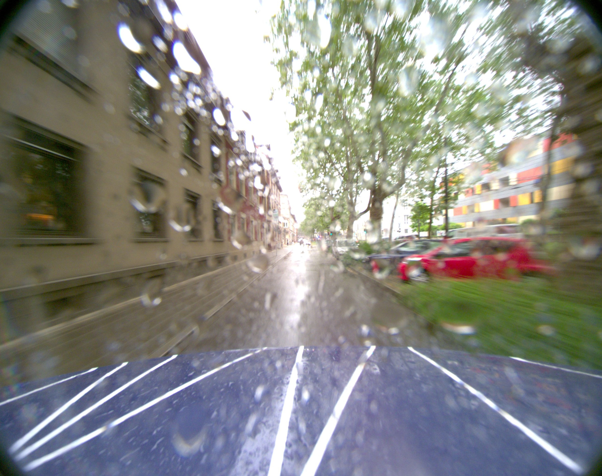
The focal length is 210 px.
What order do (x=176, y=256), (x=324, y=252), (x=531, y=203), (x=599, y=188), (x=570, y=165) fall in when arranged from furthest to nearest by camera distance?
(x=531, y=203), (x=324, y=252), (x=176, y=256), (x=570, y=165), (x=599, y=188)

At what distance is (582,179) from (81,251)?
8.45 m

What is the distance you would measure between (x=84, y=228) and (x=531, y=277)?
9.97 meters

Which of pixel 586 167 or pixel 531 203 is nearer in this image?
pixel 586 167

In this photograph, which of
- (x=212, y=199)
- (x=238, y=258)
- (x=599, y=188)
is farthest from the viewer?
(x=238, y=258)

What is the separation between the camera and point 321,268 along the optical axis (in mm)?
11021

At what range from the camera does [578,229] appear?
3.01 m

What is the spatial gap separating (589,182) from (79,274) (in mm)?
8586

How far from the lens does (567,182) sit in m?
3.10

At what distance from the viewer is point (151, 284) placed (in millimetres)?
6338

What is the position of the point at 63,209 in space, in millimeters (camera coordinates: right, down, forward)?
(-4686, -611, 4145)

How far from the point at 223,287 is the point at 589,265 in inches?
320

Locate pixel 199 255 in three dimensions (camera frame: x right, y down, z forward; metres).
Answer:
(-4.40, 0.63, 9.07)

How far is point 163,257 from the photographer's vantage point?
6743mm

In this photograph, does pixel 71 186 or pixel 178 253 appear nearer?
pixel 71 186

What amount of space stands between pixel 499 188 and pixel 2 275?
42.1 meters

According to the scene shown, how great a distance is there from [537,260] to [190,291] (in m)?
9.48

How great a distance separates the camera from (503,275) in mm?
5256

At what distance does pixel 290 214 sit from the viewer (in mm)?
68421

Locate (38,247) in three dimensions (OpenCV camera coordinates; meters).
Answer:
(-4.62, 0.12, 3.70)

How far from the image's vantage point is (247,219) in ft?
54.5

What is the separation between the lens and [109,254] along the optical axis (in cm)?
488

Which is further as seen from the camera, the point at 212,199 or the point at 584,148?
the point at 212,199
